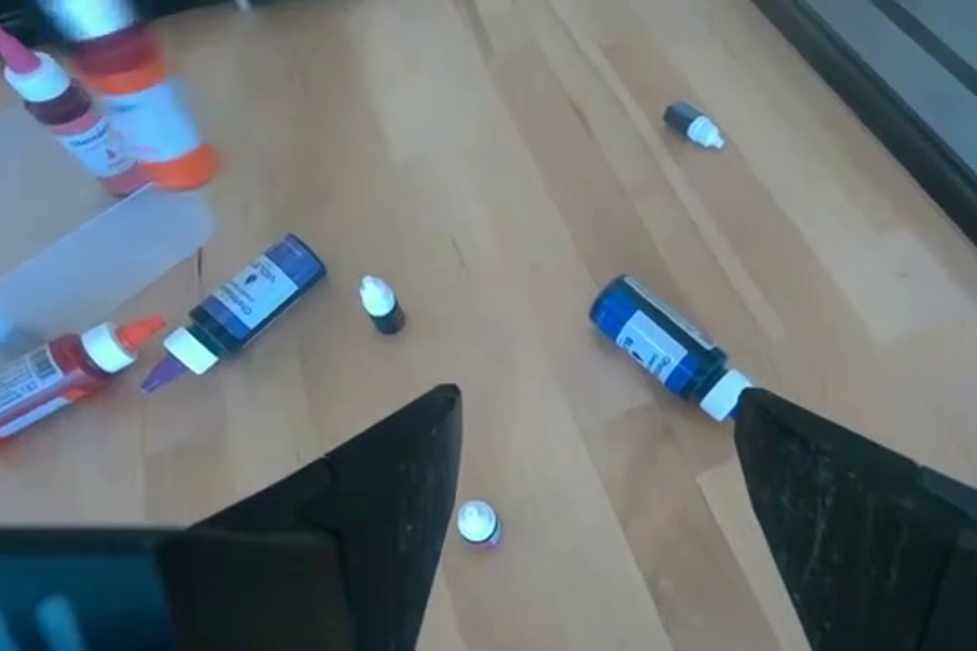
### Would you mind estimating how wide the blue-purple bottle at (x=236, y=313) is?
To grasp the blue-purple bottle at (x=236, y=313), the gripper must open about 3.5 centimetres.

